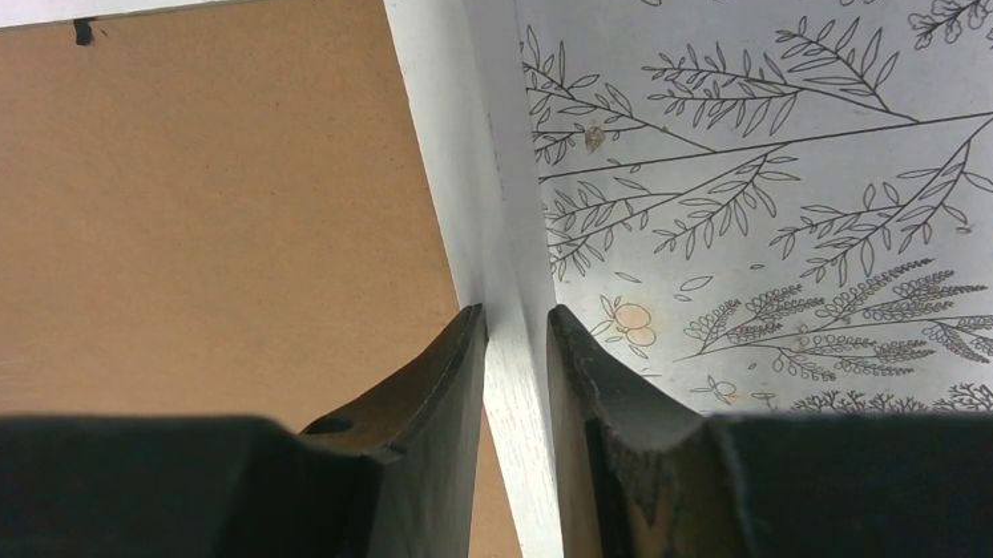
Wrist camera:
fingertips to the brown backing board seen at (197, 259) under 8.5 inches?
Yes.
